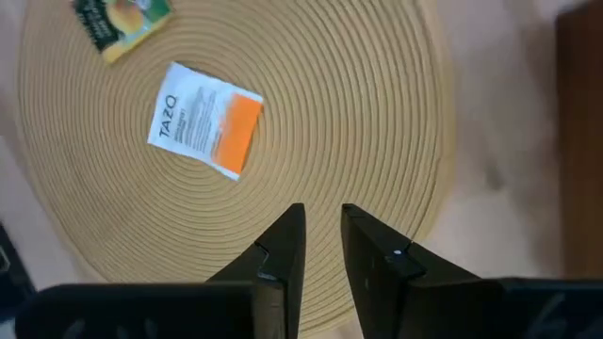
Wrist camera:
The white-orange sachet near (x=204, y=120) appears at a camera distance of 8.9in.
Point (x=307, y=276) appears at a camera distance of 9.2in.
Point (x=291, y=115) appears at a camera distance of 8.4in.
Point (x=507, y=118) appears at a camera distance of 7.1in.
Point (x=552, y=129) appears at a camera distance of 6.9in.
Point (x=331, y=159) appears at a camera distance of 8.3in.
